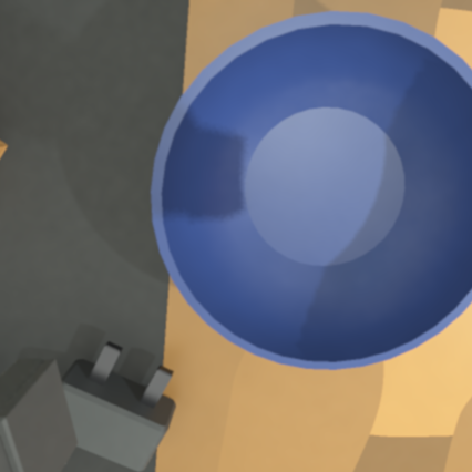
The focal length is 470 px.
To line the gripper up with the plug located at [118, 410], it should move 7.3cm left and 5.6cm down.
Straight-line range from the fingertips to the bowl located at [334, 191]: 8.8cm.
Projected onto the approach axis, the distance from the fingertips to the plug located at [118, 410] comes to 6.3cm.
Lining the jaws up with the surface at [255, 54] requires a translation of 1.6cm left and 7.0cm up.
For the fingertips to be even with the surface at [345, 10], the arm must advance 8.9cm.
